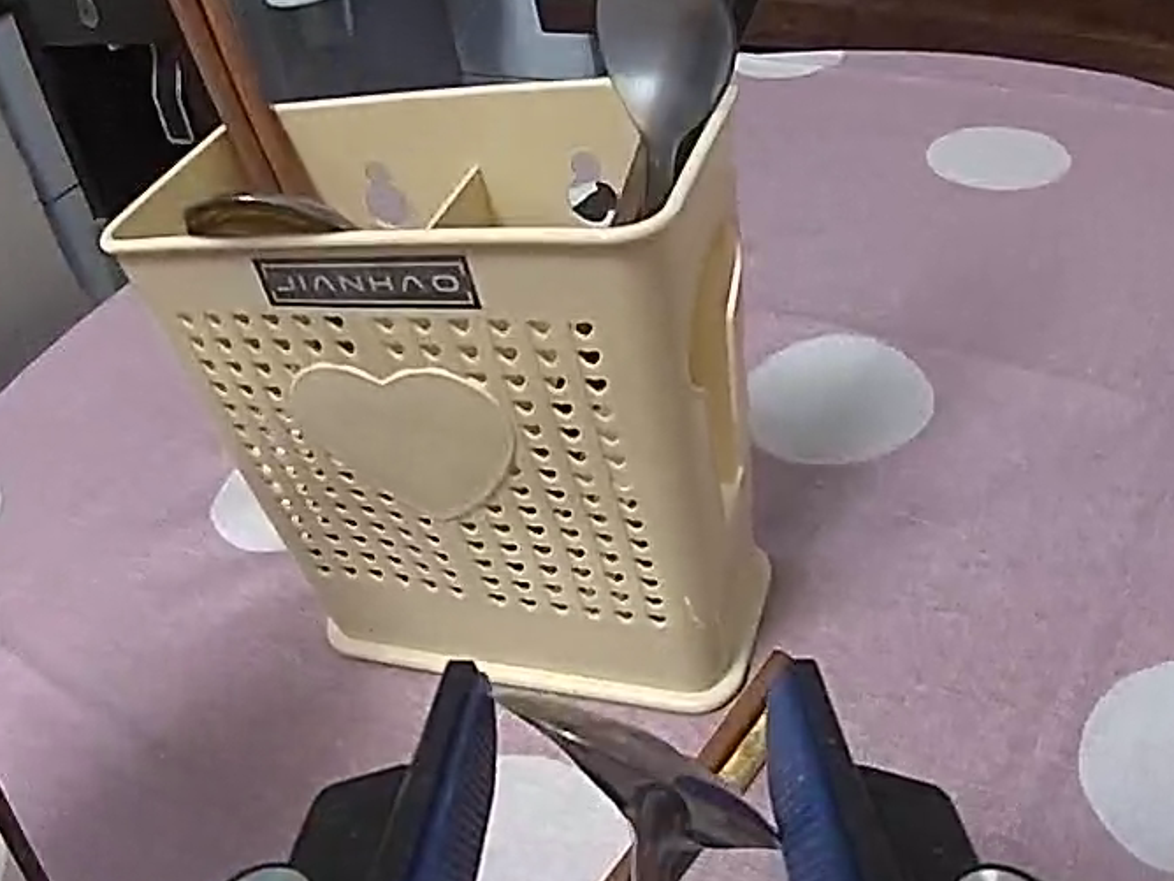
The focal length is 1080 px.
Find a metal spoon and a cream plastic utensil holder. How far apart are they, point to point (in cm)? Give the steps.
Metal spoon: pixel (661, 16), depth ≈ 21.6 cm
Cream plastic utensil holder: pixel (485, 405), depth ≈ 23.1 cm
Difference across the image ≈ 9.0 cm
Depth difference = 23.1 - 21.6 = 1.5 cm
Straight-line distance = √(difference across the image² + depth difference²) = √(9.0² + 1.5²) = 9.1 cm
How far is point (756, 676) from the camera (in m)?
0.28
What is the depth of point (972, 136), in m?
0.52
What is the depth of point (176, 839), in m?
0.28
